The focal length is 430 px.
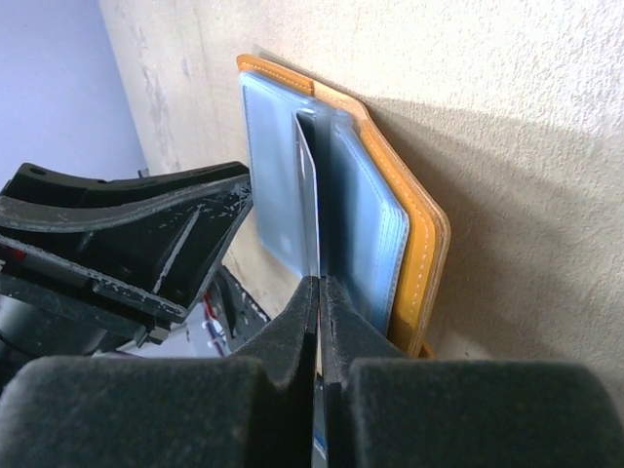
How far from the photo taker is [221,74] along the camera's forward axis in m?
0.249

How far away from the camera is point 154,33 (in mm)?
354

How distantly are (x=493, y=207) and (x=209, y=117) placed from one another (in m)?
0.234

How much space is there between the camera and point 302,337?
0.090 meters

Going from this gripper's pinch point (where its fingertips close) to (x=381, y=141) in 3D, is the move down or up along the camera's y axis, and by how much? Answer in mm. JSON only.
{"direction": "up", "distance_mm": 46}

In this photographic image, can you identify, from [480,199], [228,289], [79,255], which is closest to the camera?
[480,199]

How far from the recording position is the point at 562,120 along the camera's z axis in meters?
0.087

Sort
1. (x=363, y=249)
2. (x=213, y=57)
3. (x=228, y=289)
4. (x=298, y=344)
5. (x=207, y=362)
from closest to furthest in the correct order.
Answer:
(x=207, y=362)
(x=298, y=344)
(x=363, y=249)
(x=213, y=57)
(x=228, y=289)

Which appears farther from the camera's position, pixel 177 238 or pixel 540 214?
pixel 177 238

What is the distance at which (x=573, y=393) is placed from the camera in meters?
0.032

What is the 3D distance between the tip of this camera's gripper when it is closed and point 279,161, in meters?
0.064

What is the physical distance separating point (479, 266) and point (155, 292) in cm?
15.9

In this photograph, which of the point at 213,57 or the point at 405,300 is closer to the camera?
the point at 405,300

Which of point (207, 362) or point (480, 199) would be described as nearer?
point (207, 362)

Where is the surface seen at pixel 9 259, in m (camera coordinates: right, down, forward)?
(-0.132, 0.011, 0.187)

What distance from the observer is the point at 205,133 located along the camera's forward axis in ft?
1.047

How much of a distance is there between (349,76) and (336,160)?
2.9 centimetres

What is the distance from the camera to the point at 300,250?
0.202 m

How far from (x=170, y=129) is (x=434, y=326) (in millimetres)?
354

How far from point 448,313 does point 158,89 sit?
14.48 inches

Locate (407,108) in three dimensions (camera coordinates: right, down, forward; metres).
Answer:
(0.028, -0.037, 0.126)

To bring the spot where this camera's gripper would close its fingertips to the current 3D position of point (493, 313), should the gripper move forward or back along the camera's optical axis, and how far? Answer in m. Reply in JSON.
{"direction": "back", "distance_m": 0.028}

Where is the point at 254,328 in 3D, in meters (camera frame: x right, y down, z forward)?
(-0.050, 0.082, 0.370)

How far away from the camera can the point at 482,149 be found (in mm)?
107

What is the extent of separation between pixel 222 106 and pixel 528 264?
0.213 meters

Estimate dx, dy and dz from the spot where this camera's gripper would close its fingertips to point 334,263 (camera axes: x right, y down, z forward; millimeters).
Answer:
(7, -6, 20)

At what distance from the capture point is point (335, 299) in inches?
4.58
